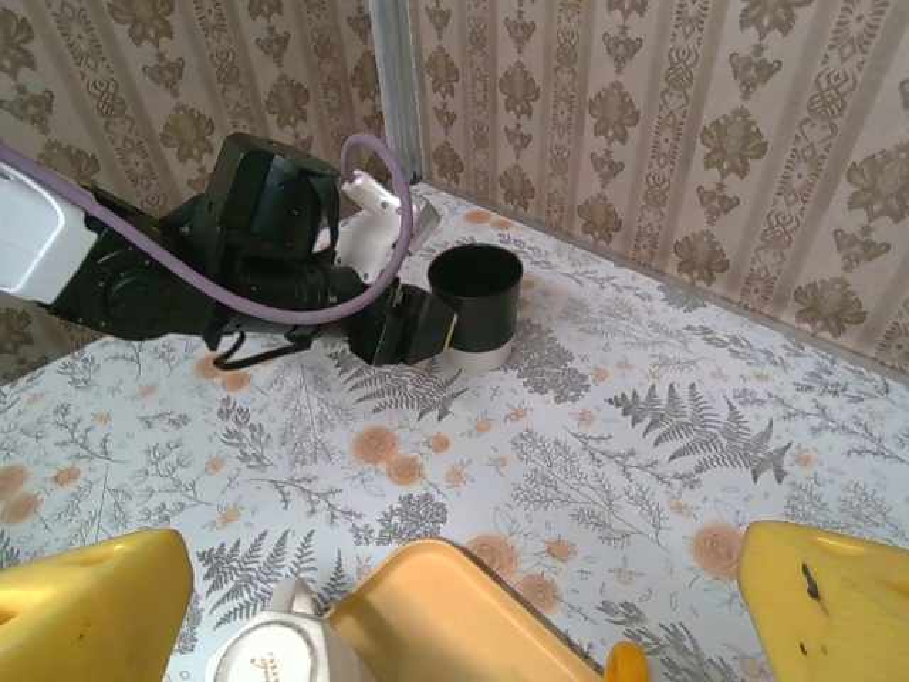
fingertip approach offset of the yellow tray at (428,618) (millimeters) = 191
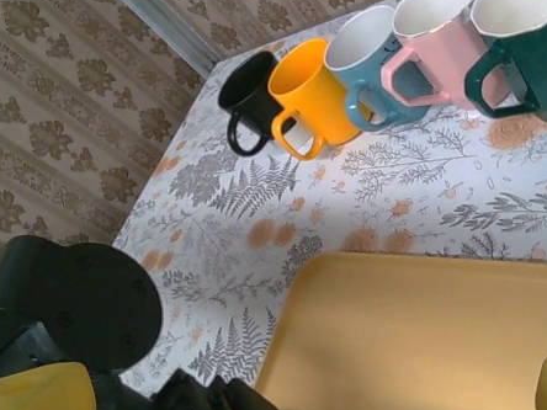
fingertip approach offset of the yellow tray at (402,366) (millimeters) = 200
